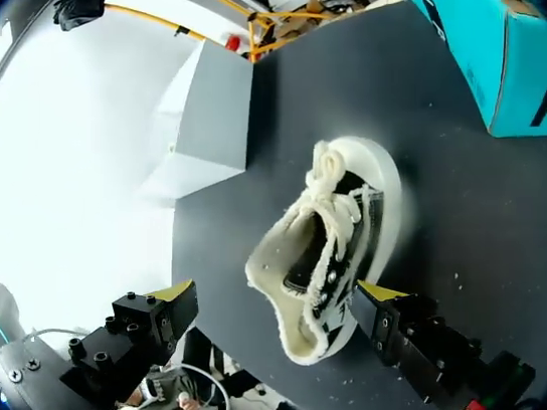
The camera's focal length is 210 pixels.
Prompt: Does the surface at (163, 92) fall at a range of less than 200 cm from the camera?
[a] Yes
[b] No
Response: [a] Yes

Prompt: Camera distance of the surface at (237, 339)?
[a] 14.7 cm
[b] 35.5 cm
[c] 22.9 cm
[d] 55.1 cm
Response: [b] 35.5 cm

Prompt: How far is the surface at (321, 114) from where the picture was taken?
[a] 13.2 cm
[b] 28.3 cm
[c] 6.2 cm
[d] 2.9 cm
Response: [b] 28.3 cm

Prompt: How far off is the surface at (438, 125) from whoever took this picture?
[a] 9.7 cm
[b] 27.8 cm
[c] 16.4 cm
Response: [c] 16.4 cm

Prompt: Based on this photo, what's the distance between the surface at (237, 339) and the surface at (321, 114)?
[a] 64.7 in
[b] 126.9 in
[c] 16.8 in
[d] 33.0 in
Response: [c] 16.8 in

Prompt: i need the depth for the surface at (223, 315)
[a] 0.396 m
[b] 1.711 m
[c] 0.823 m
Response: [a] 0.396 m

